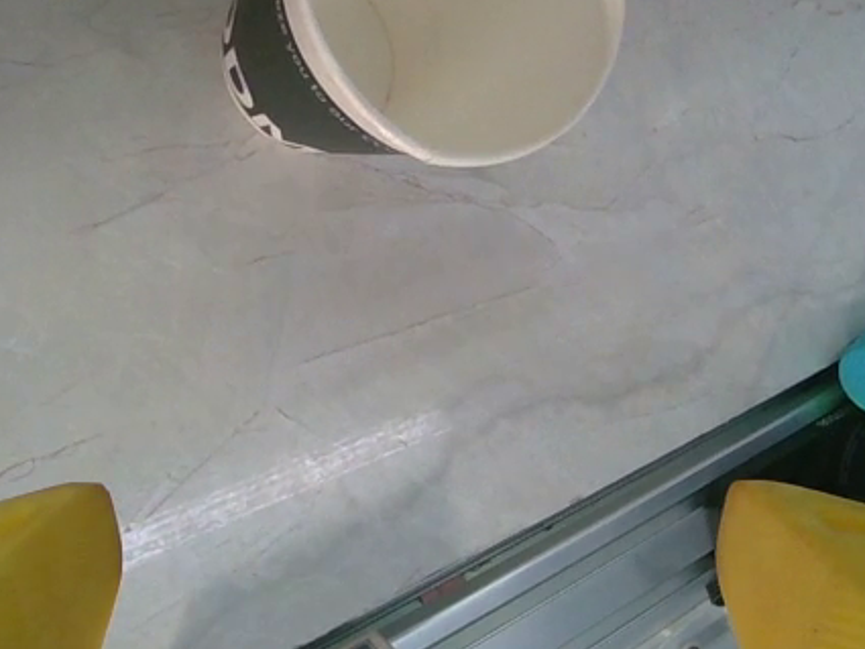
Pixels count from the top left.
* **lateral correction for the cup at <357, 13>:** left
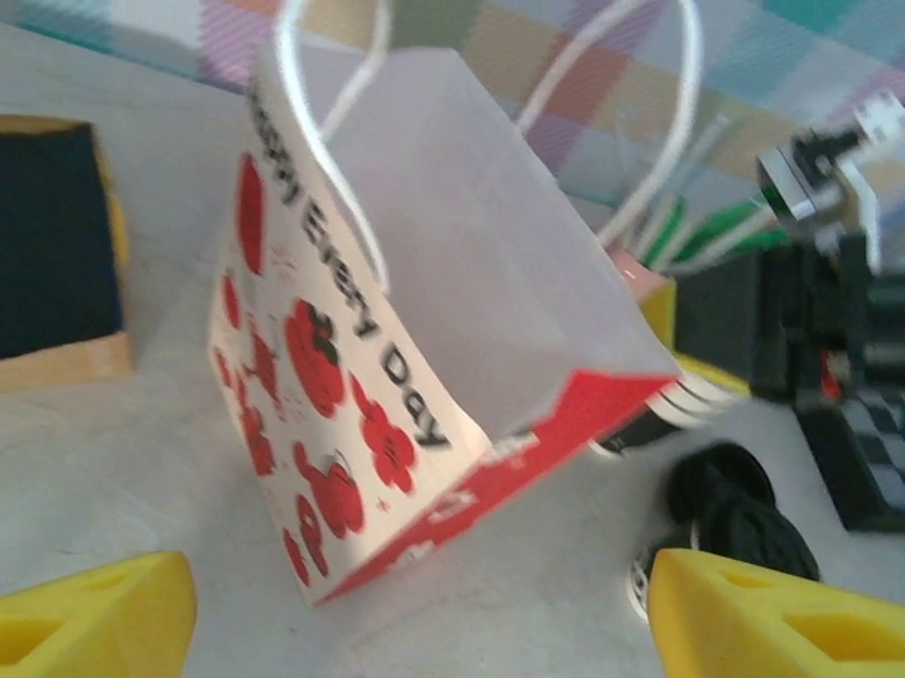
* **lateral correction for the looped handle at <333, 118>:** left
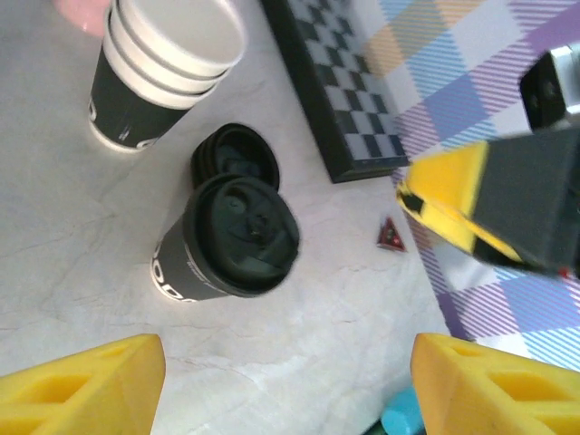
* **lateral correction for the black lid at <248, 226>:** left
